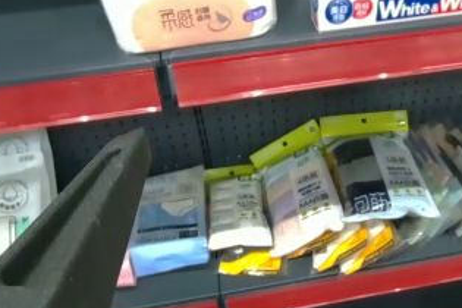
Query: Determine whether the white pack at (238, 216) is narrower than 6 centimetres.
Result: no
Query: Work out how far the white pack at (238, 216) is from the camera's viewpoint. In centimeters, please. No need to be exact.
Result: about 79 centimetres
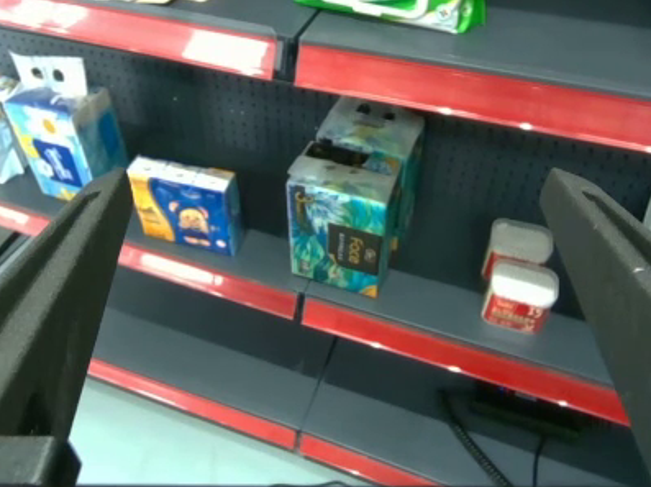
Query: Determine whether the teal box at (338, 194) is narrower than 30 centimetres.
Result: yes
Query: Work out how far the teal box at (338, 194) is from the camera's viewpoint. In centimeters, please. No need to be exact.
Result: about 66 centimetres
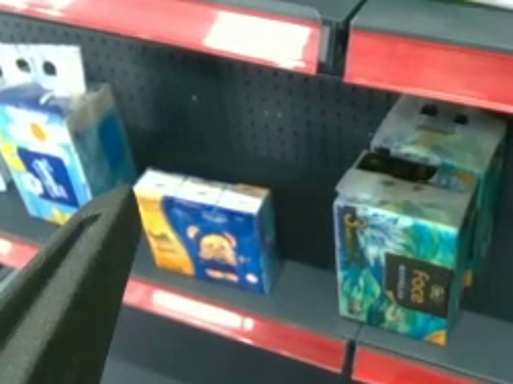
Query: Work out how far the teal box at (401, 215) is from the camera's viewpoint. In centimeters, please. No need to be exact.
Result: about 66 centimetres
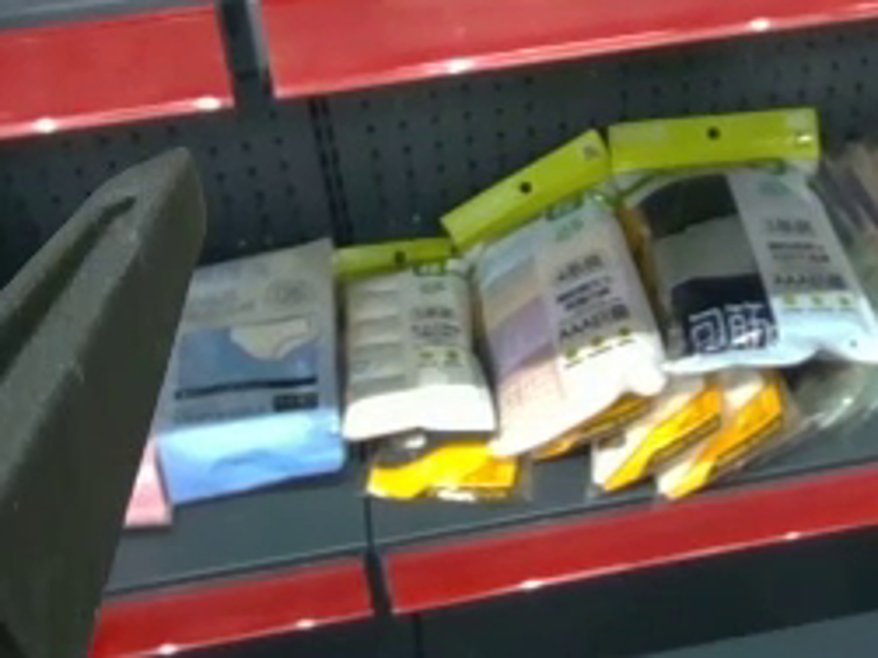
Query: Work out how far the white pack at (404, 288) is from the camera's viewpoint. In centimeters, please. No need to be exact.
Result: about 85 centimetres
